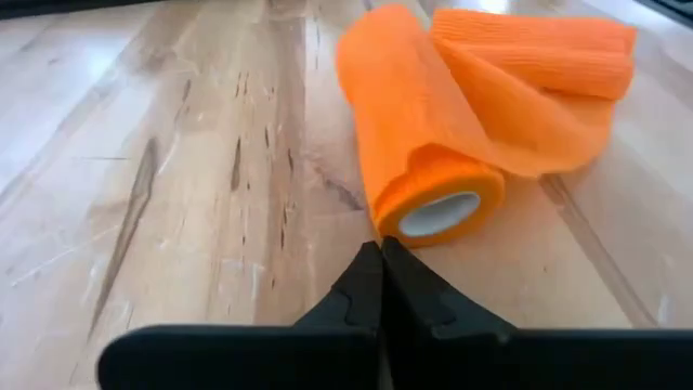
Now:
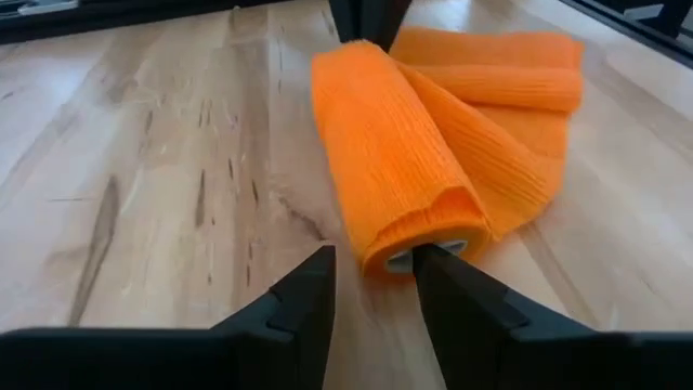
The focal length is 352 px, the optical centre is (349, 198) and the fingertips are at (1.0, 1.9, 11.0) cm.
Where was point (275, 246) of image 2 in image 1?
[309, 212]
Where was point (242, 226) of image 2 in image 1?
[276, 192]
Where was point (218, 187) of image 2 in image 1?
[253, 154]
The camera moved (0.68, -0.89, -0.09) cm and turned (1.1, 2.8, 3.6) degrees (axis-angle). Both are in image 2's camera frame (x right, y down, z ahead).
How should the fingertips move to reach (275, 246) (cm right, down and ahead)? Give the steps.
In image 1: (309, 212)
Lens distortion: small
Corrected for the turn = (309, 212) rotated by (-1.1, -2.8, -3.6) degrees = (293, 222)
Shift in y = 222 − 246 = -24 px
Pixels from centre = 222 − 198 = 24 px
Depth = (focal length × move down − pixels from centre × move ahead) ÷ shift = (352 × (-0.89) − 24 × (-0.09)) ÷ (-24) = (-313.28 − (-2.16)) ÷ (-24) = -311.12 ÷ (-24) = 13.0 cm
Right of the camera = (x − centre x) × depth ÷ focal length = (275 − 349) × 13.0 ÷ 352 = -2.7 cm
Down from the camera = (y − centre y) × depth ÷ focal length = (246 − 198) × 13.0 ÷ 352 = 1.8 cm
From the fingertips = (right, down, depth) − fingertips = (-2.7, 1.8, 13.0) − (1.0, 1.9, 11.0) = (-3.7, -0.1, 2.0) cm
Would the fingertips close on that exact spot? no
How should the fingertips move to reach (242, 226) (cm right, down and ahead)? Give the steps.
In image 1: (276, 192)
Lens distortion: small
Corrected for the turn = (276, 192) rotated by (-1.1, -2.8, -3.6) degrees = (258, 204)
Shift in y = 204 − 226 = -22 px
Pixels from centre = 204 − 198 = 6 px
Depth = (focal length × move down − pixels from centre × move ahead) ÷ shift = (352 × (-0.89) − 6 × (-0.09)) ÷ (-22) = (-313.28 − (-0.54)) ÷ (-22) = -312.74 ÷ (-22) = 14.2 cm
Right of the camera = (x − centre x) × depth ÷ focal length = (242 − 349) × 14.2 ÷ 352 = -4.3 cm
Down from the camera = (y − centre y) × depth ÷ focal length = (226 − 198) × 14.2 ÷ 352 = 1.1 cm
From the fingertips = (right, down, depth) − fingertips = (-4.3, 1.1, 14.2) − (1.0, 1.9, 11.0) = (-5.3, -0.8, 3.2) cm
Would the fingertips close on that exact spot? no
